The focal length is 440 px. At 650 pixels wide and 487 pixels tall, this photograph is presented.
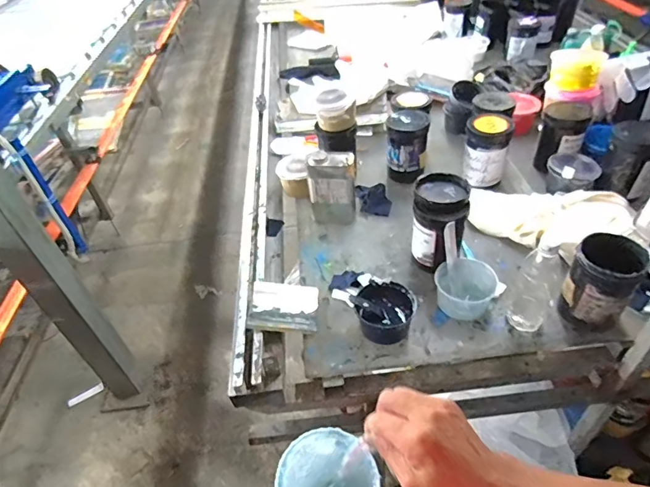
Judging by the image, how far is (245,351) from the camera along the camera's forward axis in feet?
2.685

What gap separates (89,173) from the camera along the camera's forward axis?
181.8cm

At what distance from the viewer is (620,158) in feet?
3.232

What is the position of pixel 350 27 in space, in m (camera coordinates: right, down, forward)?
(0.102, -0.873, 1.781)

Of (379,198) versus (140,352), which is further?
(140,352)

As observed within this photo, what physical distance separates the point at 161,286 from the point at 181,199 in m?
0.594

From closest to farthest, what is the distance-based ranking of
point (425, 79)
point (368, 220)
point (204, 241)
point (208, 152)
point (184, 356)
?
point (368, 220) → point (425, 79) → point (184, 356) → point (204, 241) → point (208, 152)

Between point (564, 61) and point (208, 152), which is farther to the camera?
point (208, 152)

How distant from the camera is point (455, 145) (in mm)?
1284

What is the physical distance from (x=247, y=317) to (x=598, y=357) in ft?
2.179

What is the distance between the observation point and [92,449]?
5.035 ft

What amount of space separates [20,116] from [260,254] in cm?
118.3

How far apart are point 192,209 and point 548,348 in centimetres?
194.1

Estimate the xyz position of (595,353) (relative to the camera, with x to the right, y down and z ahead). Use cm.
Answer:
(50.3, 20.5, 82.2)

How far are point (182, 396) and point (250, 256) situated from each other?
0.921 metres

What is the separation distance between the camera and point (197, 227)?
2241mm

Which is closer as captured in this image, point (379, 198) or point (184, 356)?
point (379, 198)

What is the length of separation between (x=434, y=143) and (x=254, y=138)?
551mm

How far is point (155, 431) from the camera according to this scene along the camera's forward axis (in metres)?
1.564

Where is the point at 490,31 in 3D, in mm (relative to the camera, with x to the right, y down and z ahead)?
(610, -784, 1627)

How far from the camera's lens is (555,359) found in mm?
824

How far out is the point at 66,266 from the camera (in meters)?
1.305

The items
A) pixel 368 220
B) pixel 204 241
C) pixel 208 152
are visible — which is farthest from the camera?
pixel 208 152
